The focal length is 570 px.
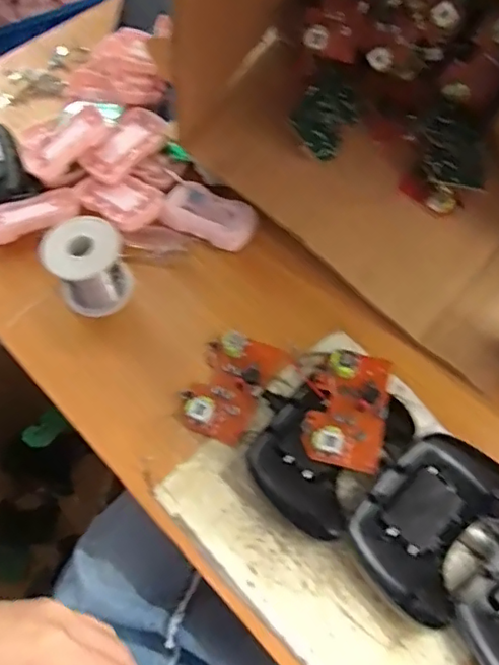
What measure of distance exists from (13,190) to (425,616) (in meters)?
0.503

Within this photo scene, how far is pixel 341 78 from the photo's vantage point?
21.54 inches

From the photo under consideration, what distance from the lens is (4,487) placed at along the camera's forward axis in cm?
115.2

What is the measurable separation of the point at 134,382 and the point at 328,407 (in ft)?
0.542

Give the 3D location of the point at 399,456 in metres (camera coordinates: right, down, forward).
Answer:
(0.112, 0.093, 0.430)

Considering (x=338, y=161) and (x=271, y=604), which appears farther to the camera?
(x=338, y=161)

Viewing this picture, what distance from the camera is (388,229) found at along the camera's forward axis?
0.520m

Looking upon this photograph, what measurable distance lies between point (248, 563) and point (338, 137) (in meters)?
0.371

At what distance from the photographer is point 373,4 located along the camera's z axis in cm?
51.0

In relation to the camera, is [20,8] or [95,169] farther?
[20,8]

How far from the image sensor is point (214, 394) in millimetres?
462

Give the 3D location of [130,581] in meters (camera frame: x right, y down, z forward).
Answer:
(-0.100, 0.208, 0.486)

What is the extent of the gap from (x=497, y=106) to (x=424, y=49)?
0.088 m

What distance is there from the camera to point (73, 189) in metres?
0.560

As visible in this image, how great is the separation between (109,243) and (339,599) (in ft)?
1.045

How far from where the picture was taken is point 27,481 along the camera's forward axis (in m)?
1.162

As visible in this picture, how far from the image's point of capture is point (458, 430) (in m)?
0.454

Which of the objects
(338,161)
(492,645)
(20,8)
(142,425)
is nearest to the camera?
(492,645)

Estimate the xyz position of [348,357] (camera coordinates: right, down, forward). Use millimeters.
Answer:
(77, 19, 447)

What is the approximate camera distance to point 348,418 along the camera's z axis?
1.432ft

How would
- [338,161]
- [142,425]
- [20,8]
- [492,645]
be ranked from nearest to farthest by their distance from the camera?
[492,645], [142,425], [338,161], [20,8]

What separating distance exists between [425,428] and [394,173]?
9.54 inches

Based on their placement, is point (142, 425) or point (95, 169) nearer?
point (142, 425)
